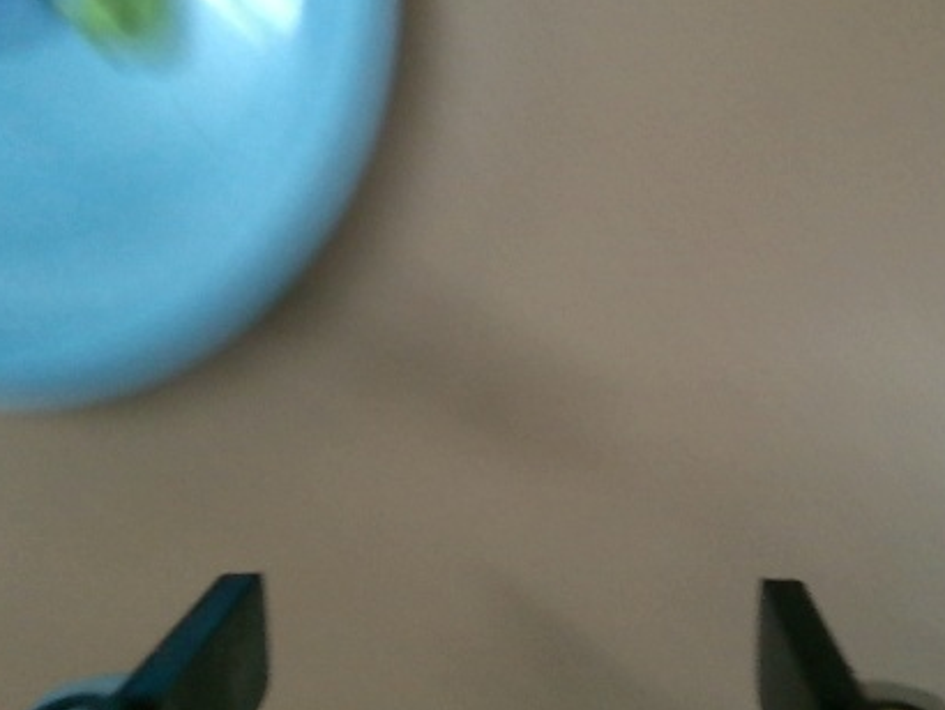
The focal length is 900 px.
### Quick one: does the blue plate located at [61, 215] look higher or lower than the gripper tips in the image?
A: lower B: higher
B

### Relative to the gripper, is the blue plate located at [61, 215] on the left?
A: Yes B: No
A

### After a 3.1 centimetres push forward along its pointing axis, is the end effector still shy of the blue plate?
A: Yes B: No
A

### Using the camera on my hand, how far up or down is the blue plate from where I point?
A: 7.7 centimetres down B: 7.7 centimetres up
B

